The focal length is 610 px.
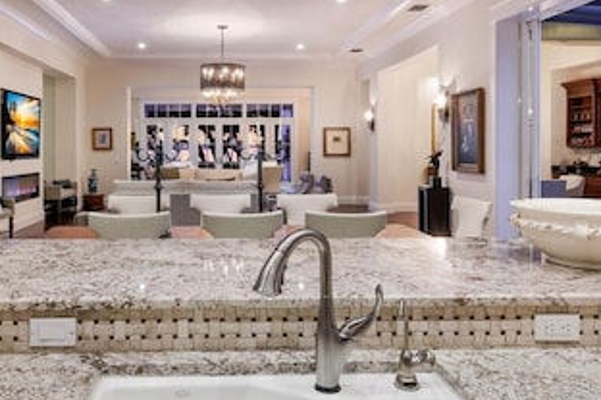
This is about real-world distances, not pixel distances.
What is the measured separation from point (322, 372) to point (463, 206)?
11.4 ft

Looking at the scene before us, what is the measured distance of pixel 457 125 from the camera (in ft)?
21.9

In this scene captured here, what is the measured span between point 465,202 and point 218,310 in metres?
3.44

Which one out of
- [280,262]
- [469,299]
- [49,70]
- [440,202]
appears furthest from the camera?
[49,70]

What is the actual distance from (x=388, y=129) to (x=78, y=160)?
526 cm

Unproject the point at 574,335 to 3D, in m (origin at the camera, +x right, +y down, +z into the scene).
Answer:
(0.60, 0.29, 1.50)

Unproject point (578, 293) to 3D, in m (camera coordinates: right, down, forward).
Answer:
(0.62, 0.20, 1.50)

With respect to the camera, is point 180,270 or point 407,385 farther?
point 180,270

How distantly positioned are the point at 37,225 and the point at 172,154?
393 cm

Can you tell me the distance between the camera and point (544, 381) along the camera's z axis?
1271 millimetres

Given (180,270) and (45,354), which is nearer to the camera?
(45,354)

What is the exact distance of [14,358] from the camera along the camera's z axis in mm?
1294

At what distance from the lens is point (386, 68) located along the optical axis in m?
9.36

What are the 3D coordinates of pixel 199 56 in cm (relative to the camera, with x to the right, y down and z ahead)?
(-181, -255, 1054)

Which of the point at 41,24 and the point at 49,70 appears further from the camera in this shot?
the point at 49,70

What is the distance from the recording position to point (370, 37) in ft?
28.9

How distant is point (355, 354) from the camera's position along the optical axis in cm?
141

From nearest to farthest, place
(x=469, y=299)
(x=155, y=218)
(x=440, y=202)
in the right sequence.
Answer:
(x=469, y=299), (x=155, y=218), (x=440, y=202)

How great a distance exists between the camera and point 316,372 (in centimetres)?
131

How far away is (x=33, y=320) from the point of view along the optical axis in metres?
1.32

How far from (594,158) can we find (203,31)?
239 inches

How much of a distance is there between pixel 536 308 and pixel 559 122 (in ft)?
31.1

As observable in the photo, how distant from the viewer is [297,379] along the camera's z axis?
1320 mm
